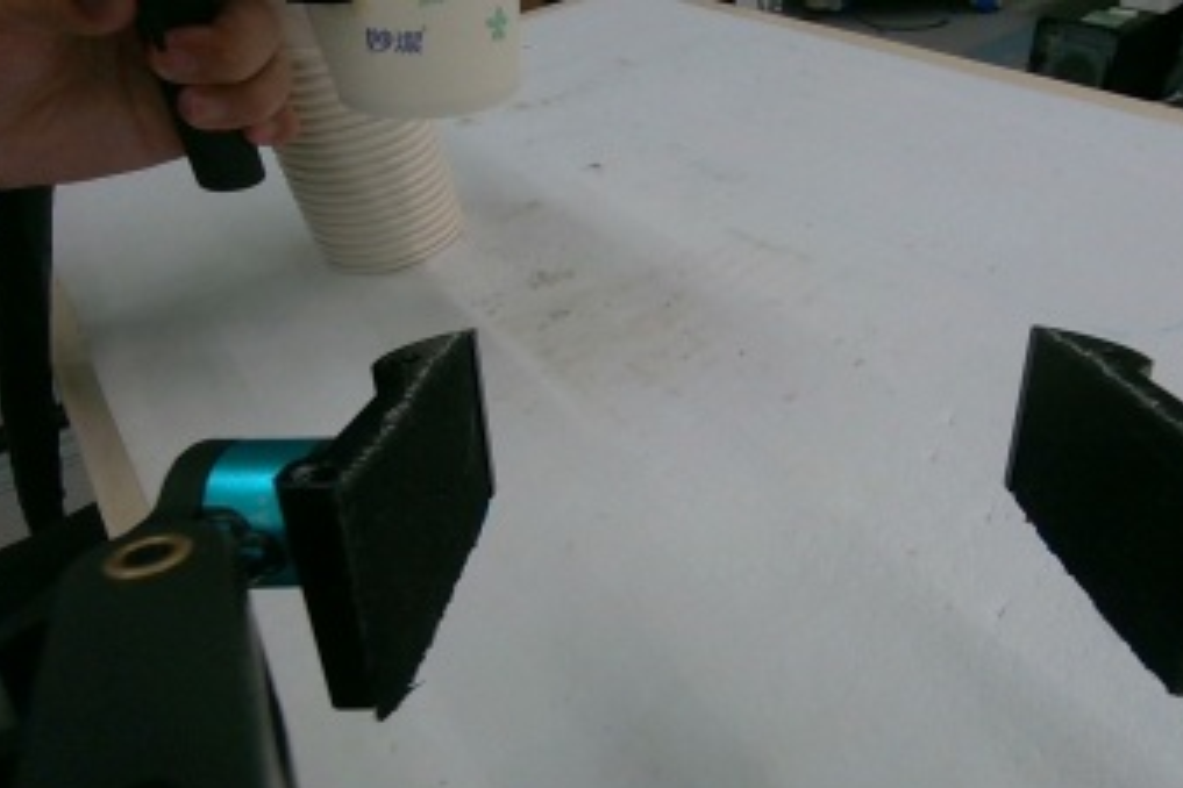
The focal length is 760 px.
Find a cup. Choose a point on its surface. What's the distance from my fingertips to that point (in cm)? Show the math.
Where the fingertips would meet: at (750, 461), depth: about 11.2 cm
Cup: at (420, 54), depth: about 19.9 cm
Forward = object depth - fingertip depth = 19.9 - 11.2 = 8.7 cm
Right of the fingertips: about -8.0 cm
Down from the fingertips: about -10.3 cm
Distance = sqrt(forward^2 + right^2 + down^2) = sqrt(8.7^2 + (-8.0)^2 + (-10.3)^2) = 15.7 cm
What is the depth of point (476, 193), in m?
0.417
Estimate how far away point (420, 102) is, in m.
0.208
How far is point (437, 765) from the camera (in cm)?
18.5
